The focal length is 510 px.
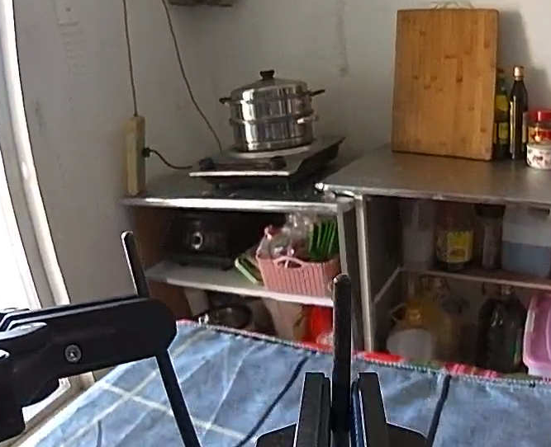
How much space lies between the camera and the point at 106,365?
0.444ft

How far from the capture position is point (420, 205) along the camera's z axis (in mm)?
1409

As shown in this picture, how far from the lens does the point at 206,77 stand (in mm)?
1717

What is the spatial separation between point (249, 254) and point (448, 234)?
1.866 feet

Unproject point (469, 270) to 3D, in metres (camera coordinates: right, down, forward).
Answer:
(0.557, 0.131, 1.386)

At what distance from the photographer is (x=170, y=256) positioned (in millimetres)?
1601

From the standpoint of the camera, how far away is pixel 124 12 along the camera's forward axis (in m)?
1.39

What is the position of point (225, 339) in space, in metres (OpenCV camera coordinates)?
(-0.063, 0.141, 0.611)

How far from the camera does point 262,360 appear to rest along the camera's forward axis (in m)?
0.56

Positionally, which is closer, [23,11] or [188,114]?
[23,11]

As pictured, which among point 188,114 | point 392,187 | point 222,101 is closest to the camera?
point 392,187

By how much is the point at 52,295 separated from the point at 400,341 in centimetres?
102.5

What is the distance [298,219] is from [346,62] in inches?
21.84

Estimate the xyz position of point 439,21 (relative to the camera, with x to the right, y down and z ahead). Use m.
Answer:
(0.450, -0.585, 1.318)

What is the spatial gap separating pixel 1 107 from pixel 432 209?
122.8cm

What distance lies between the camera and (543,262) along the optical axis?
49.88 inches

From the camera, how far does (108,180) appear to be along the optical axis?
4.684 ft

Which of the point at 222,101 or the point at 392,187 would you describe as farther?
the point at 222,101

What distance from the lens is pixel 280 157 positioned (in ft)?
4.23

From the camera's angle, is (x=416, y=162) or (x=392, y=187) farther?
(x=416, y=162)

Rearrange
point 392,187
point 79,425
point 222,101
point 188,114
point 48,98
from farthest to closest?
point 188,114 → point 222,101 → point 48,98 → point 392,187 → point 79,425

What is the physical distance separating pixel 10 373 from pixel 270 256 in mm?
1243

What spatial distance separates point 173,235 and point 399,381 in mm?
1203
